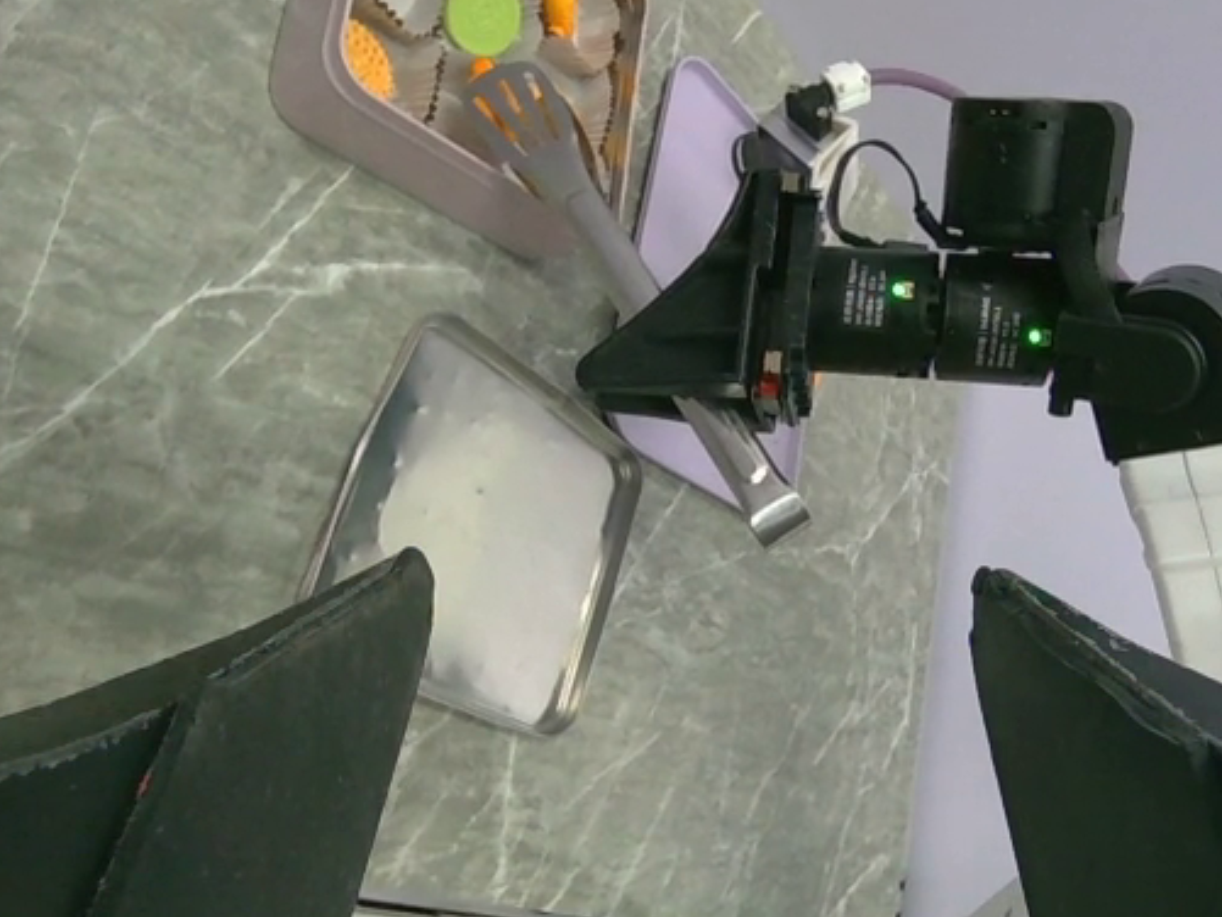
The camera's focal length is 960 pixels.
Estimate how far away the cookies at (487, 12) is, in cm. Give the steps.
Actual size ≈ 4.0 cm
Edges: (447, 4), (522, 19)
Apparent size = √((522 − 447)² + (19 − 4)²) = 76 px
Distance from the camera = focal length × actual size ÷ apparent size = 960 × 4.0 ÷ 76 = 50.5 cm
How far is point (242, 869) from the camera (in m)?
0.094
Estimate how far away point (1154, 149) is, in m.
0.856
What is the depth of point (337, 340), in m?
0.457
